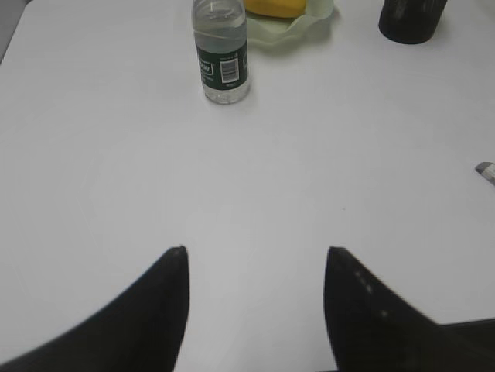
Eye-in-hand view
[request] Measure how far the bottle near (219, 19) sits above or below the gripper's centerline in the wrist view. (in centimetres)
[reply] Up: 8.1 cm
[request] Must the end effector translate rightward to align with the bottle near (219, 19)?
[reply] No
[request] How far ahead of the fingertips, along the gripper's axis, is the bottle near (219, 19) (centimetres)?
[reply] Roughly 32.7 cm
